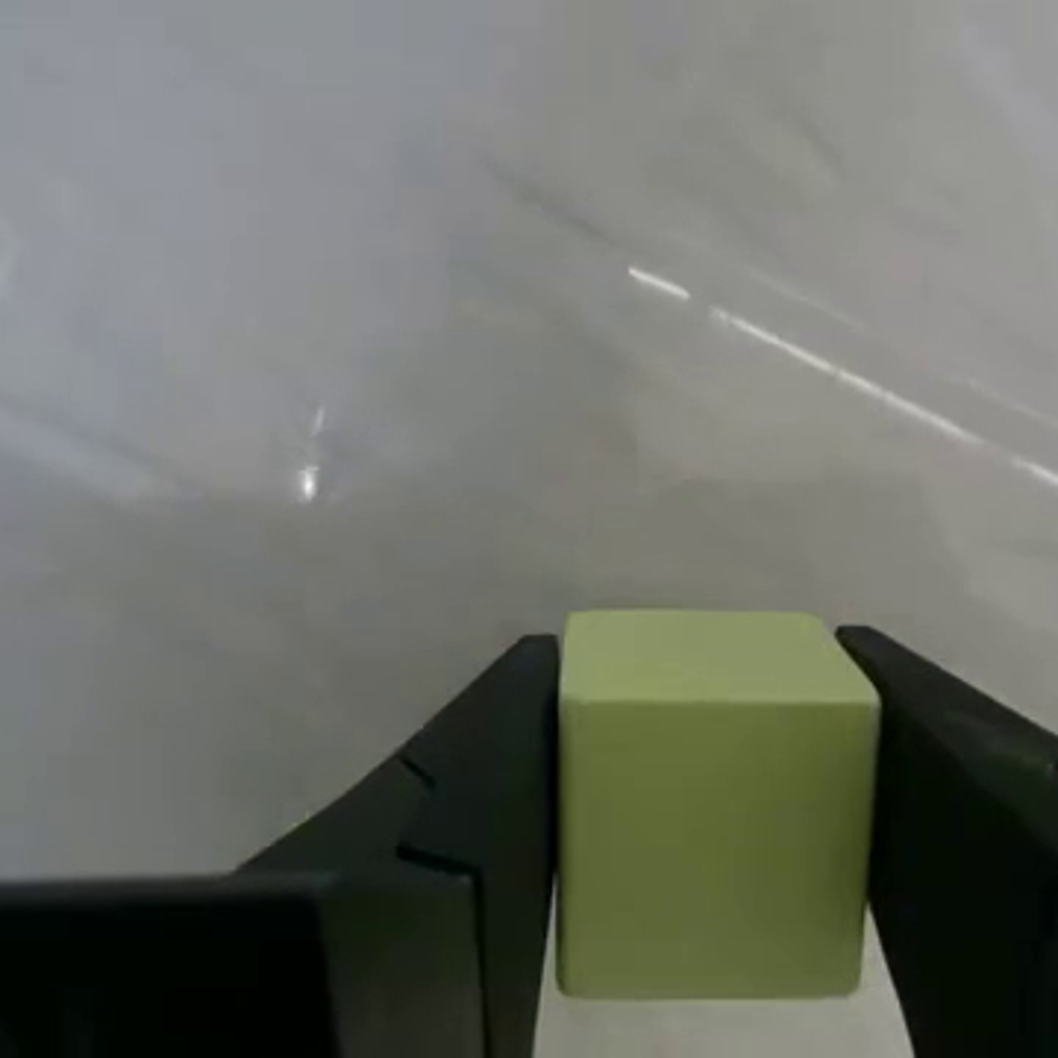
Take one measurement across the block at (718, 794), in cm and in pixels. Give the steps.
True span ~ 3.9 cm
Edge pixels: (718, 612), (718, 997)
Span in the image = 997 - 612 = 385 px
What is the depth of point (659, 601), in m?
0.127
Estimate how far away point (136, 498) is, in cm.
12.0
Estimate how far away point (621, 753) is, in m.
0.085
